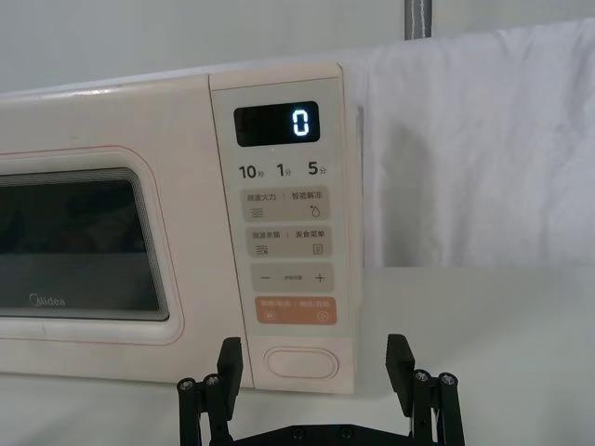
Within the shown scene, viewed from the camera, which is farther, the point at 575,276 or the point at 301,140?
the point at 575,276

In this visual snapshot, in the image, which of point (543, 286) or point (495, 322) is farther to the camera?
point (543, 286)

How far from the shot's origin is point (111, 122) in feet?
0.778

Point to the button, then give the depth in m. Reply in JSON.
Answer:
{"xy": [301, 362], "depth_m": 0.276}

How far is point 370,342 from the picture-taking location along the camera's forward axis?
14.20 inches

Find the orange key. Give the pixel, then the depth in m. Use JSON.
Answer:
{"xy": [297, 310], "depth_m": 0.261}

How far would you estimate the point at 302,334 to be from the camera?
267mm

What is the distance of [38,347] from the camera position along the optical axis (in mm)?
319

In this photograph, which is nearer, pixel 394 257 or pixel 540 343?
pixel 540 343

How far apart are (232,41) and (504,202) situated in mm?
524

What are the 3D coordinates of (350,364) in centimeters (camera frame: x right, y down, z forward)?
(3.9, 10.4, 27.1)

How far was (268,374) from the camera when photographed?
285 millimetres

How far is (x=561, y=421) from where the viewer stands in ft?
0.855

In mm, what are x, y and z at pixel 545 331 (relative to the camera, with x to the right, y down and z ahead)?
(244, 104, 356)

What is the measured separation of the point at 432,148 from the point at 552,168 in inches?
6.51

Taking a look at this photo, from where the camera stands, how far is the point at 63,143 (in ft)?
0.810

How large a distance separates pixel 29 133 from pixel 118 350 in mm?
181

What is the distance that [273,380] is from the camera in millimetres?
287

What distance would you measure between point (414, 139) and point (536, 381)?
1.132ft
